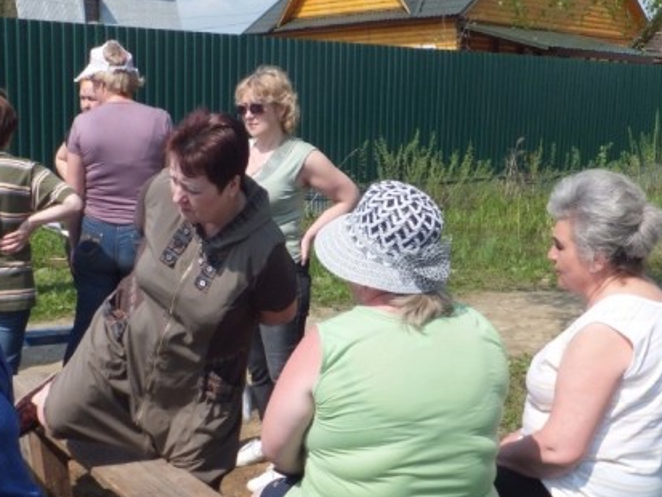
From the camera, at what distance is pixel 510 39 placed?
848 inches

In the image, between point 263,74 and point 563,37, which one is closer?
point 263,74

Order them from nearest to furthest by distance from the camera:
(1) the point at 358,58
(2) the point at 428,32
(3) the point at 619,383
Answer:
(3) the point at 619,383
(1) the point at 358,58
(2) the point at 428,32

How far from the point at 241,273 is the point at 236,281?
3 centimetres

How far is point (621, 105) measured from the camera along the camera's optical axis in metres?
15.6

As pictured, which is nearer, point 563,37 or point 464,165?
point 464,165

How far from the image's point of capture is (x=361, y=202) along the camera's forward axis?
2.31 m

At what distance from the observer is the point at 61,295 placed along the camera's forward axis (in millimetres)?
7051

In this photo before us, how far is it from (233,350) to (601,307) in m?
1.06

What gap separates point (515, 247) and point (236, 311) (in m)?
6.93

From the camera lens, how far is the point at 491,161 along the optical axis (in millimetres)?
13648

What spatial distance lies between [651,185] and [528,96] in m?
2.24

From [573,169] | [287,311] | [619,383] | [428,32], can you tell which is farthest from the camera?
[428,32]

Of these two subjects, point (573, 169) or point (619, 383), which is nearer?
point (619, 383)

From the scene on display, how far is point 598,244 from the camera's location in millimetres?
2529

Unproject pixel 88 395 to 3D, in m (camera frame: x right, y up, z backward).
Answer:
(-0.74, -0.45, -2.94)

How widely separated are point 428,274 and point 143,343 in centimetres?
99

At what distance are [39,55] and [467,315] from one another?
7.69 metres

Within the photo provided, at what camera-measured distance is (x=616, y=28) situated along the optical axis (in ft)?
86.3

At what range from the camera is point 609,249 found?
99.6 inches

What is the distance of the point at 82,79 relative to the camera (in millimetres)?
4488

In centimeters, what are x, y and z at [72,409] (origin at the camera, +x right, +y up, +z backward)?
(-80, -50, -297)

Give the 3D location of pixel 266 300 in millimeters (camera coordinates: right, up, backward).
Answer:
(-186, -151, -2797)
